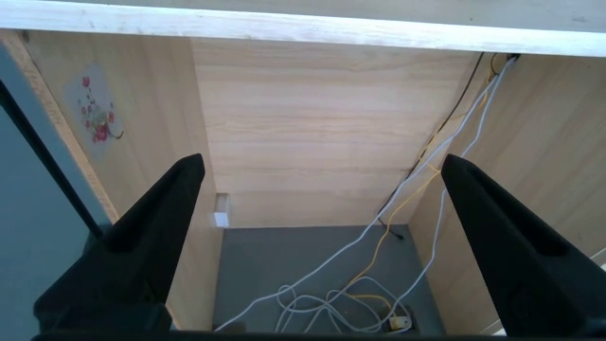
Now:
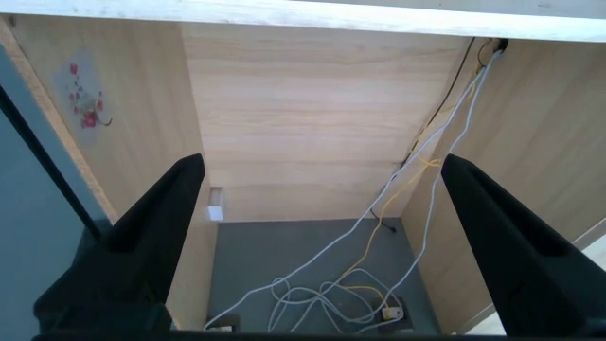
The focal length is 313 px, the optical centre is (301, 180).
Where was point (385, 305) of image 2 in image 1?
[393, 314]
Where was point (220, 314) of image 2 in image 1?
[225, 322]
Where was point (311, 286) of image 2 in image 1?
[317, 294]
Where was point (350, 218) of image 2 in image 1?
[357, 225]
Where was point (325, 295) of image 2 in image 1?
[331, 303]
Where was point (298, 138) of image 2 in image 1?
[306, 145]
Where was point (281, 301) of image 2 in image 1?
[287, 310]
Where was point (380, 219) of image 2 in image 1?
[387, 226]
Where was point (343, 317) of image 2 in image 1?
[350, 327]
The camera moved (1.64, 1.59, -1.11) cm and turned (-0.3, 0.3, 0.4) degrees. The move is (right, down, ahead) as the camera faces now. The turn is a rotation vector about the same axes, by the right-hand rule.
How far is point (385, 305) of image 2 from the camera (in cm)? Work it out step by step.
In image 1: (393, 314)
Lens distortion: small
Corrected for the turn = (393, 314) rotated by (0.3, -0.3, -0.4) degrees = (392, 311)
Parallax in x = 392 - 385 = 7 px, too small to triangulate
Depth by eye ≈ 100.4 cm
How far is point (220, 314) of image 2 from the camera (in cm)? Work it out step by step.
In image 1: (225, 322)
Lens distortion: small
Corrected for the turn = (225, 322) rotated by (0.3, -0.3, -0.4) degrees = (224, 321)
Parallax in y = 321 - 314 = 7 px, too small to triangulate
Depth by eye ≈ 94.6 cm
